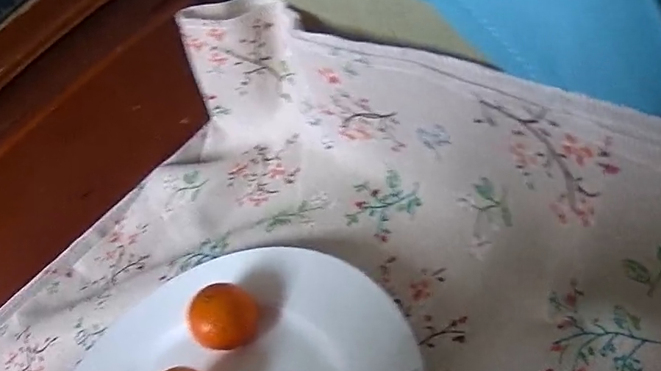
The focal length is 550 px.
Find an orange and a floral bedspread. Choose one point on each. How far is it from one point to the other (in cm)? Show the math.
Orange: pixel (223, 314), depth ~ 24.2 cm
Floral bedspread: pixel (612, 278), depth ~ 15.3 cm
Offset across the image ~ 13.3 cm
Depth offset = 24.2 - 15.3 = 8.9 cm
Straight-line distance = sqrt(offset across the image**2 + depth offset**2) = sqrt(13.3**2 + 8.9**2) = 16.0 cm
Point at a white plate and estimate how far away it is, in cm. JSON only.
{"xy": [330, 328], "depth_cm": 23.1}
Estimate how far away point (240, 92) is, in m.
0.333
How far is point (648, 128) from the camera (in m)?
0.117
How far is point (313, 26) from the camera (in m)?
0.265
